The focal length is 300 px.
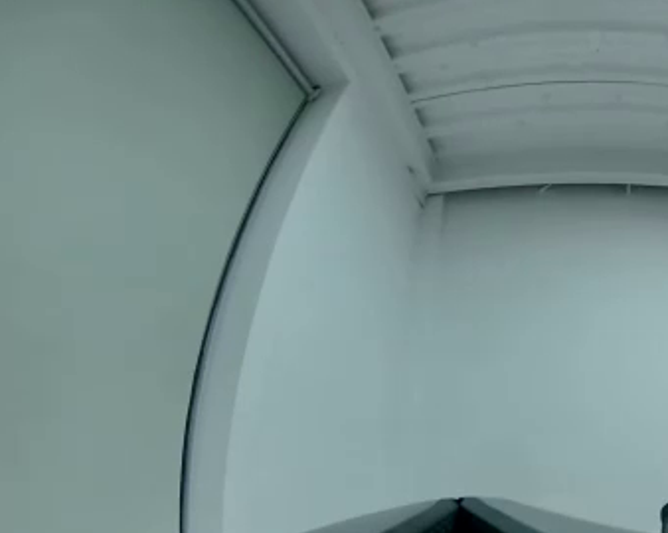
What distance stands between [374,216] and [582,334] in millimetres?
1241

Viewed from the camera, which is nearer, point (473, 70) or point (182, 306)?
point (182, 306)

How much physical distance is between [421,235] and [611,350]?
1.347 metres

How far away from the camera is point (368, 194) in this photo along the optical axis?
1.509 m

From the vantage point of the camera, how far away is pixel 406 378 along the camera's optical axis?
1.566 meters

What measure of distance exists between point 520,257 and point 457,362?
2.398ft

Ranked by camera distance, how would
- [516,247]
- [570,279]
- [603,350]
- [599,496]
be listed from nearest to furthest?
[599,496]
[603,350]
[570,279]
[516,247]

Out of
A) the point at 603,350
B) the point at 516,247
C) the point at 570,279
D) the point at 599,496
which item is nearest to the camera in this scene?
the point at 599,496

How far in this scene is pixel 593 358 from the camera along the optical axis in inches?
40.56

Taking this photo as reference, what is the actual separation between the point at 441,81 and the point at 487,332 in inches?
55.92

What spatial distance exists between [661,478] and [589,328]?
0.864 m

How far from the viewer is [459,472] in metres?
1.156

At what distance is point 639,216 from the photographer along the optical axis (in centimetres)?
119.7

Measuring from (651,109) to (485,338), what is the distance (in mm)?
1628

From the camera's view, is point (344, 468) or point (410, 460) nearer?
point (344, 468)

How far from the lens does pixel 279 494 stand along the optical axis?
86.2 centimetres

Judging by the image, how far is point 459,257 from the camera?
5.706 ft

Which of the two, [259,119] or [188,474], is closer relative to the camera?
[188,474]

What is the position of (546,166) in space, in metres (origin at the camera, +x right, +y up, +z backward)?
(1.203, 0.681, -1.510)

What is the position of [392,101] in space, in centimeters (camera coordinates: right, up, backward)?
(25.5, 88.3, -155.4)

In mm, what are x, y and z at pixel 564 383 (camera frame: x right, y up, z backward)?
(1088, -539, -1062)

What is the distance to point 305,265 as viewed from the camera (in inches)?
44.79

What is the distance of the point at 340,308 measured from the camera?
127.3 centimetres
